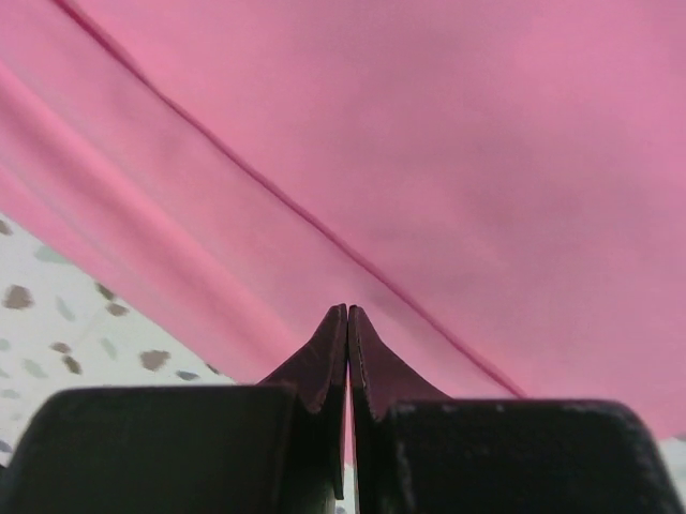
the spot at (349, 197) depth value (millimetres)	158
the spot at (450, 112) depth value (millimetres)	137
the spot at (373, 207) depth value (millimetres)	158
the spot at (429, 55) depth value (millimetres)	129
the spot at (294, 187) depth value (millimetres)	158
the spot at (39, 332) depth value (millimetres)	218
